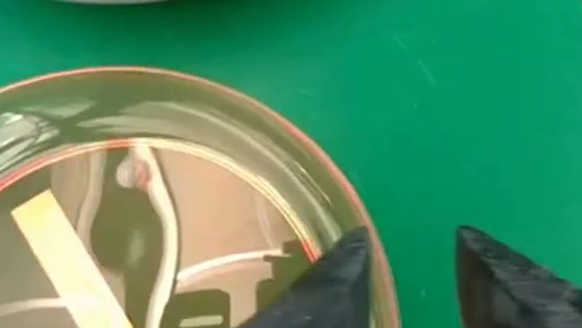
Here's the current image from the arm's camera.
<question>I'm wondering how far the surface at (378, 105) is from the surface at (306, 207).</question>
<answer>4.4 cm.</answer>
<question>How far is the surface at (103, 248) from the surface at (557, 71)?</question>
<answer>16.1 cm.</answer>
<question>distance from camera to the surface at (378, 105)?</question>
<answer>16.5 cm.</answer>
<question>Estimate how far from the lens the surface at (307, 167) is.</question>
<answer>15.3 cm.</answer>
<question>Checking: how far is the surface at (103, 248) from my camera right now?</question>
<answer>15.3 cm.</answer>
